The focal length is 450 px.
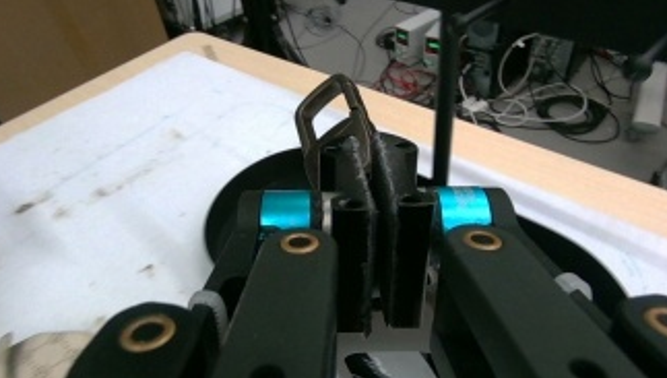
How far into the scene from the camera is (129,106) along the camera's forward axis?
537mm

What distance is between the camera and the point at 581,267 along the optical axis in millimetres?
286

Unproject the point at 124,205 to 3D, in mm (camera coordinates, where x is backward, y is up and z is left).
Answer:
(-403, -15, 189)

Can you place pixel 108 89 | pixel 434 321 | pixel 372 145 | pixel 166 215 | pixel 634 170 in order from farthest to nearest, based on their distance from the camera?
pixel 634 170 > pixel 108 89 > pixel 166 215 > pixel 372 145 > pixel 434 321

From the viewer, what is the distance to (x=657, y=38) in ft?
0.559

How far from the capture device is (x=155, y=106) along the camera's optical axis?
1.738 feet

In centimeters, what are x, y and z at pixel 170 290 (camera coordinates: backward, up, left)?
(-32.6, -7.4, 12.0)

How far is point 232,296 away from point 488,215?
0.051 metres

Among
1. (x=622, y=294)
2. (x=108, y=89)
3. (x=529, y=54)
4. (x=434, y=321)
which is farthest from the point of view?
(x=529, y=54)

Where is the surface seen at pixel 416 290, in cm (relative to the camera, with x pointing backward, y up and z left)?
(-8.8, -2.0, -1.6)

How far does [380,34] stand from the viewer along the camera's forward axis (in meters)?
2.118

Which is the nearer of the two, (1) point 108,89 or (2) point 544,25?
(2) point 544,25

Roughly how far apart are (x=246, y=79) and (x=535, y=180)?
34.9 centimetres

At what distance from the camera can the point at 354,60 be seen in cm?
196.0

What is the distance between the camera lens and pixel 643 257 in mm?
309

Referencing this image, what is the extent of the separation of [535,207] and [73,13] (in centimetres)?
170.9

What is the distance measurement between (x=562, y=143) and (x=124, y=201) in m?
1.393

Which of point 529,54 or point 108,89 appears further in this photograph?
point 529,54

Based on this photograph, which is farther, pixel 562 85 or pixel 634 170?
pixel 562 85

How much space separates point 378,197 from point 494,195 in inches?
0.92

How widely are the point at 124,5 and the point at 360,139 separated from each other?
181.0 cm

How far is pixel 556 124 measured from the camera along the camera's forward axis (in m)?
1.508

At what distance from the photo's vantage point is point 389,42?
1966mm
